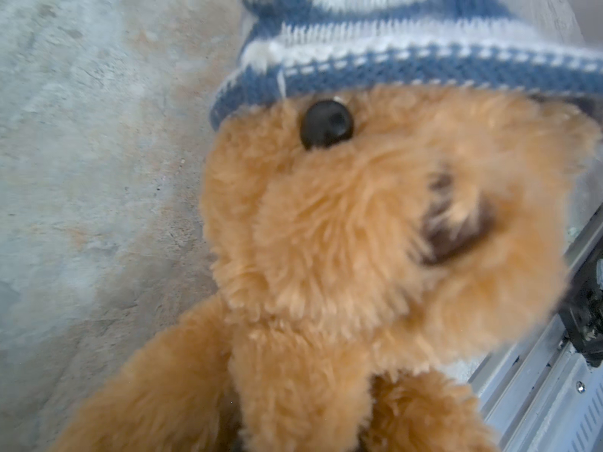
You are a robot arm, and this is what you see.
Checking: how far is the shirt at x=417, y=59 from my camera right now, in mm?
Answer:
65
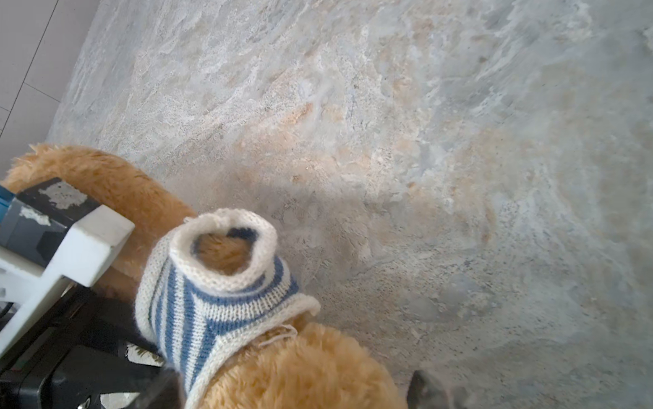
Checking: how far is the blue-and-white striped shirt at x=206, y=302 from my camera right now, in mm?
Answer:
106
